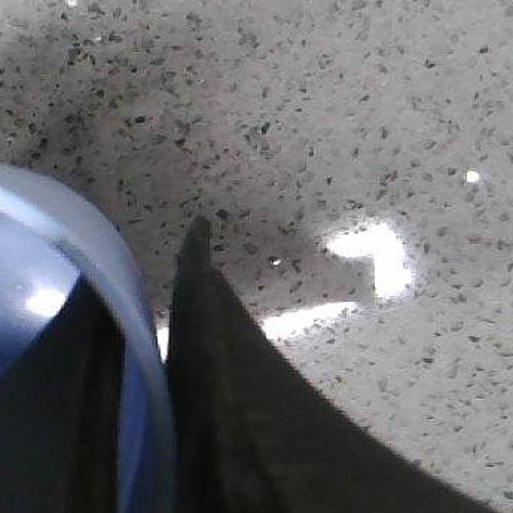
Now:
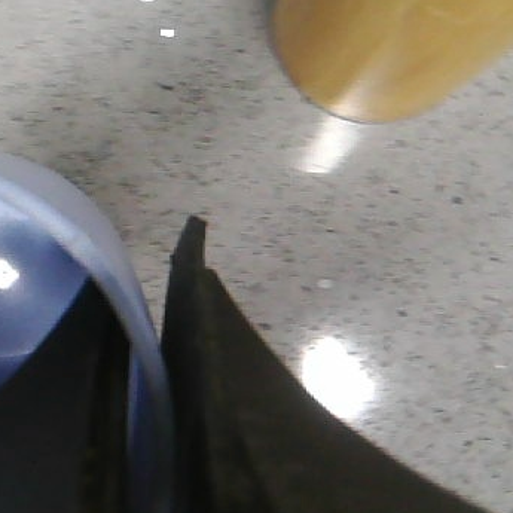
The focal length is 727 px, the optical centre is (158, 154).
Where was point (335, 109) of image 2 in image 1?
out of view
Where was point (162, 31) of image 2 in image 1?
out of view
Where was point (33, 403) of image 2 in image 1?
on the gripper
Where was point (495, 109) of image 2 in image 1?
out of view
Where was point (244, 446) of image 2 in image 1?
on the gripper
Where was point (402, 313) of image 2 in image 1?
out of view
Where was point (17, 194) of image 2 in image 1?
moved
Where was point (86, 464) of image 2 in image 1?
on the gripper
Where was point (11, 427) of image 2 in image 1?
on the gripper
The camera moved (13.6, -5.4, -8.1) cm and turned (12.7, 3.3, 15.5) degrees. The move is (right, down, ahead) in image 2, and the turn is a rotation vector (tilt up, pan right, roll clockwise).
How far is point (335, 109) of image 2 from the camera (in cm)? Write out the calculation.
In image 1: out of view, so can't triangulate
Estimated depth: about 27.6 cm
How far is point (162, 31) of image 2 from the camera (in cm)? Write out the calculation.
In image 1: out of view, so can't triangulate
Estimated depth: about 29.4 cm
